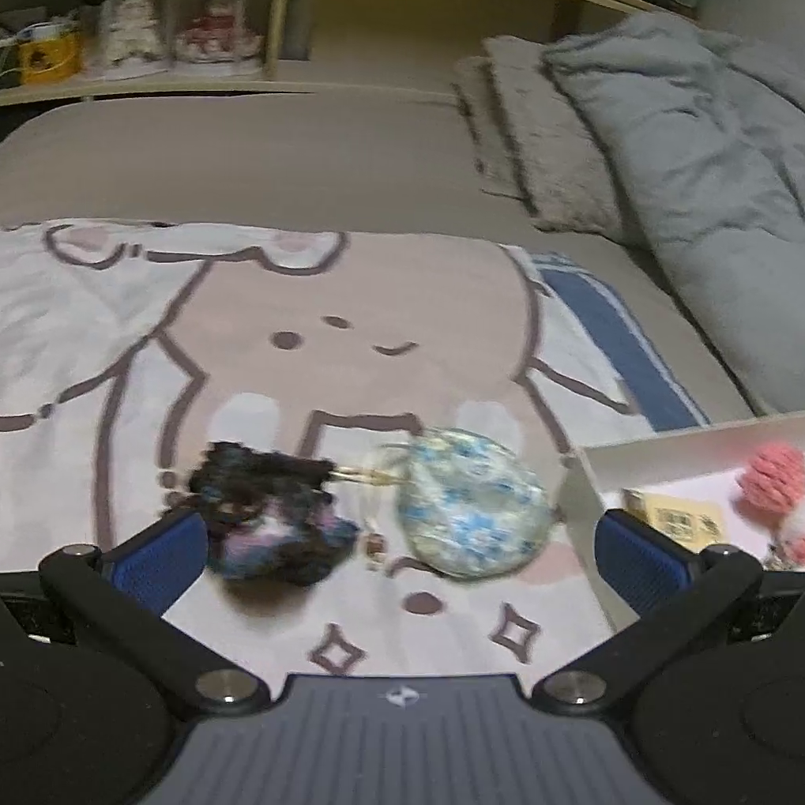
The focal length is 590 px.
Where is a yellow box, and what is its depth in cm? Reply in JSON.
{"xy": [679, 516], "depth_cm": 32.9}
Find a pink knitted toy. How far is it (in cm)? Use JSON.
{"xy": [786, 496], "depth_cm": 33.4}
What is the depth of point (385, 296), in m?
0.51
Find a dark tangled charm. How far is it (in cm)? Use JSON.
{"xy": [268, 524], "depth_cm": 26.8}
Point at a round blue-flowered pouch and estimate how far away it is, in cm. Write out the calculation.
Position in the image: (470, 508)
Edges: (396, 505), (552, 505)
Size in the image = 552 - 396 = 156 px
Physical size ≈ 9.2 cm
Depth = focal length × physical size / size in the image = 590 × 9.2 / 156 = 34.8 cm
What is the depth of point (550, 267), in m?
0.61
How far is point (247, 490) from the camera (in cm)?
27.5
